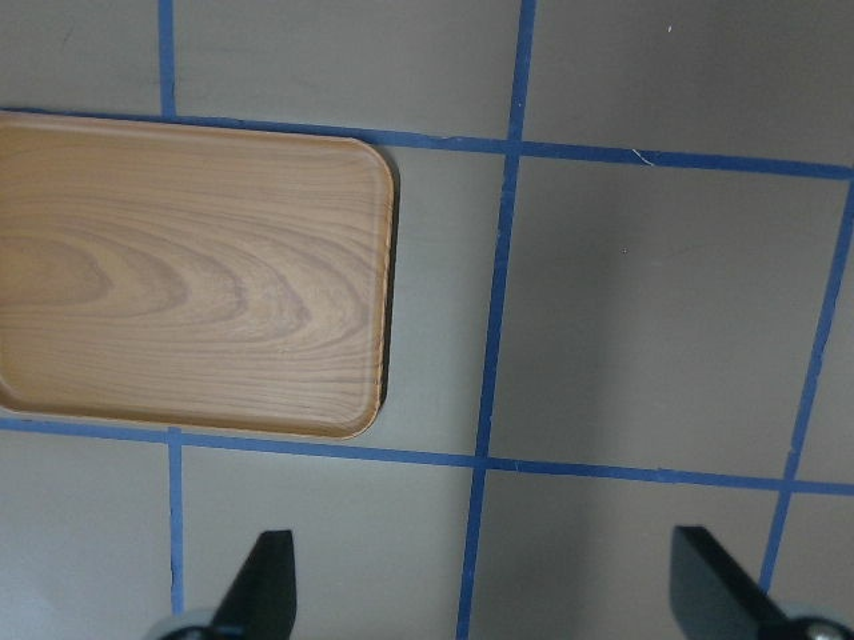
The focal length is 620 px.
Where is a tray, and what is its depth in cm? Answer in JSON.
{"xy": [194, 272], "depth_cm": 46.0}
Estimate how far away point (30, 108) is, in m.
0.437
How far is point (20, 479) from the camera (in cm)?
50.4
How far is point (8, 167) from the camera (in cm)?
44.5
